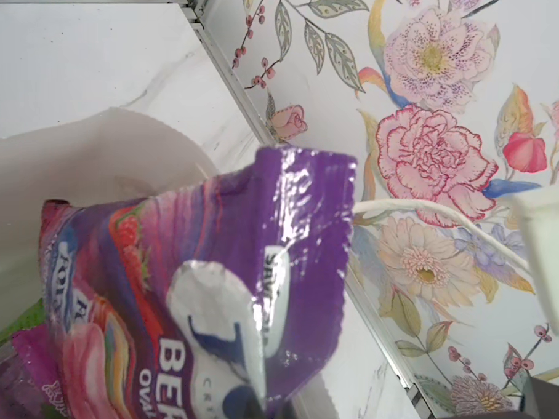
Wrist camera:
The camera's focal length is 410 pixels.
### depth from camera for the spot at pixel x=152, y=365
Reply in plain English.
From where the picture was taken, the spot at pixel x=152, y=365 is about 0.118 m away.

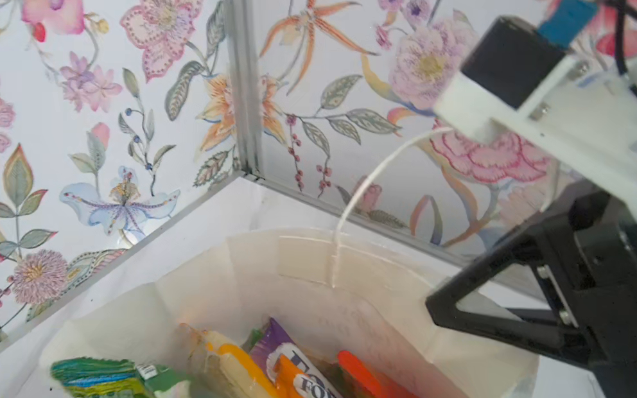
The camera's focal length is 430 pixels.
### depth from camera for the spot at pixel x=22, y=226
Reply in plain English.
From where the picture was taken, the spot at pixel x=22, y=226 is about 0.545 m away.

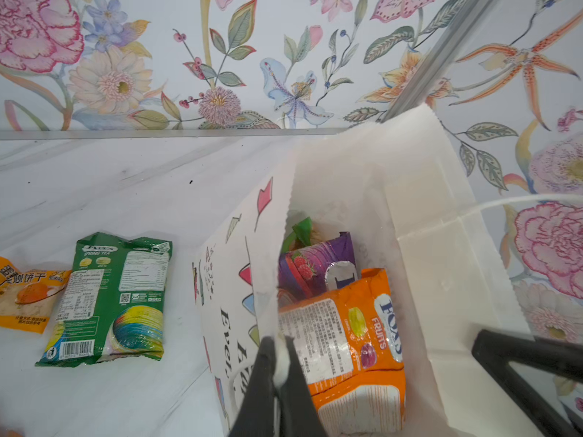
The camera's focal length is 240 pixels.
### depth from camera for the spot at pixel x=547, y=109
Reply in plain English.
From where the picture was taken, the spot at pixel x=547, y=109 is about 0.428 m away.

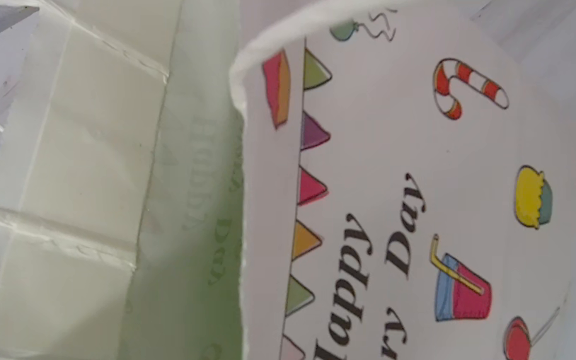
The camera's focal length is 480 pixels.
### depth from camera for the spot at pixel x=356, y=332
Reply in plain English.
From where the picture was taken, the spot at pixel x=356, y=332 is about 0.133 m away.

